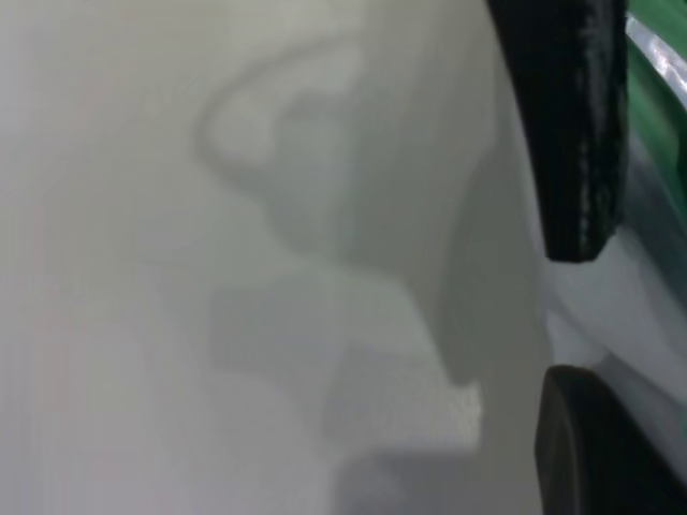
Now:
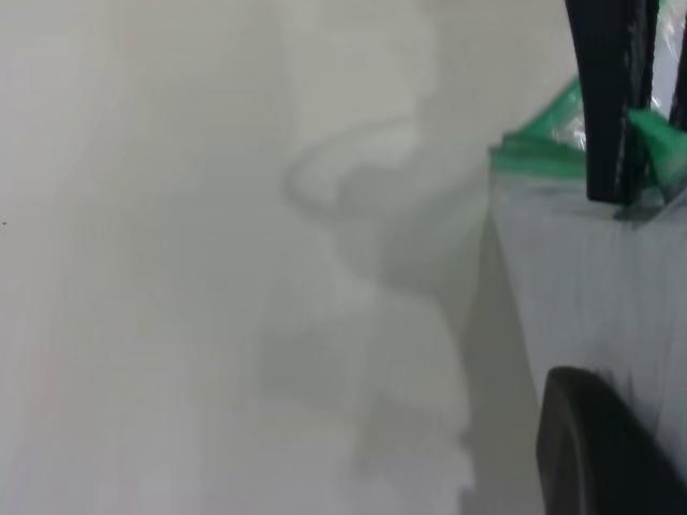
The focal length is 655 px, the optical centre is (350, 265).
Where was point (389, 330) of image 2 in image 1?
[302, 293]
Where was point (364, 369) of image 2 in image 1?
[276, 345]
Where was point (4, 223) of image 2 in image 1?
out of view
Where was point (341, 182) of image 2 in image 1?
[225, 110]
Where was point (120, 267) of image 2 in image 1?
out of view
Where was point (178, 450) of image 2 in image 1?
[61, 473]
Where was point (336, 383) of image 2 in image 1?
[244, 367]
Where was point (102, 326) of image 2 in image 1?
out of view
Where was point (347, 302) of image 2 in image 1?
[247, 263]
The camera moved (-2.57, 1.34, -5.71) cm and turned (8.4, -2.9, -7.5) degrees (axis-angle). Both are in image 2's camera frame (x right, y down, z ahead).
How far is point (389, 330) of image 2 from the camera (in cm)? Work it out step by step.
Match in image 1: (302, 293)
Lens distortion: small
Without the rotation = (302, 293) rotated by (-8.4, 2.9, 7.5) degrees = (325, 386)
Parallax in x = 325 - 389 = -64 px
Pixels from centre = 325 - 350 = -25 px
Depth = (focal length · move right - pixels from centre · move ahead) / parallax = (655 · (-2.57) - (-25) · (-5.71)) / (-64) = (-1683.35 - 142.75) / (-64) = -1826.1 / (-64) = 28.5 cm
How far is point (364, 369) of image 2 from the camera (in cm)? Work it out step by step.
Match in image 1: (276, 345)
Lens distortion: small
Without the rotation = (276, 345) rotated by (-8.4, 2.9, 7.5) degrees = (291, 436)
Parallax in x = 291 - 364 = -73 px
Pixels from centre = 291 - 350 = -59 px
Depth = (focal length · move right - pixels from centre · move ahead) / parallax = (655 · (-2.57) - (-59) · (-5.71)) / (-73) = (-1683.35 - 336.89) / (-73) = -2020.24 / (-73) = 27.7 cm
